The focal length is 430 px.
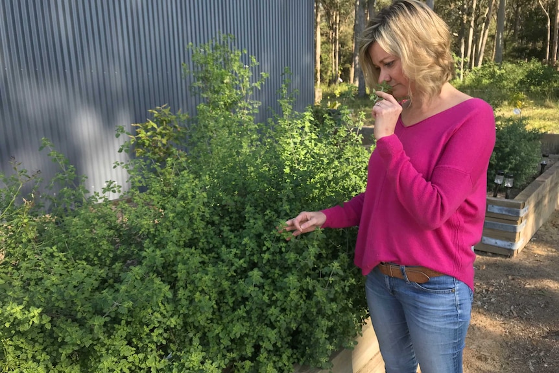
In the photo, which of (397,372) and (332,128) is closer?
(397,372)

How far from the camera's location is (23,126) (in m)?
5.90

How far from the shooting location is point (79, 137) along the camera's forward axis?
6.55 meters

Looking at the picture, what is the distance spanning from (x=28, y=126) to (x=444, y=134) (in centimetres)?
602

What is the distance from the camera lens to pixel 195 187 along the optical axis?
2.40 m

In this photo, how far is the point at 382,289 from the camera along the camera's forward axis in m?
1.88

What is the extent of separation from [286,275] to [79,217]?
1.22 meters

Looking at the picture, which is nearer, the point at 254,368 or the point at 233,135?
the point at 254,368

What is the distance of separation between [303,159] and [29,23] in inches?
196

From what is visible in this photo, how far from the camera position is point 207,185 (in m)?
2.63

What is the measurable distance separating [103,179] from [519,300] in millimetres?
5980

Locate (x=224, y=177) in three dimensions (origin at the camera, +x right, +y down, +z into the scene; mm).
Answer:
(-330, -54, 2582)

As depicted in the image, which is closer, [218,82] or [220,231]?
[220,231]

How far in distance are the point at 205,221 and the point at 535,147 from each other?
19.0 feet

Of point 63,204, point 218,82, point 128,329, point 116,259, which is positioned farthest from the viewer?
point 218,82

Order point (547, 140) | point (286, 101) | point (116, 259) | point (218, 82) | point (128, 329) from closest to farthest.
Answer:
point (128, 329), point (116, 259), point (286, 101), point (218, 82), point (547, 140)

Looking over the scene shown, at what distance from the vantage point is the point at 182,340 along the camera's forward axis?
2096 millimetres

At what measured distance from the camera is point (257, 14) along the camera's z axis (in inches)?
371

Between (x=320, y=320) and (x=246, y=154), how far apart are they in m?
1.17

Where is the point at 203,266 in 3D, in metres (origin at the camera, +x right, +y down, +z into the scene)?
(-0.38, 0.40, 2.20)

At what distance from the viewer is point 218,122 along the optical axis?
329cm

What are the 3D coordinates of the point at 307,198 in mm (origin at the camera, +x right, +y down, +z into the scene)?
(167, 69, 2570)

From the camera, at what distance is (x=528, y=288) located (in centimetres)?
450
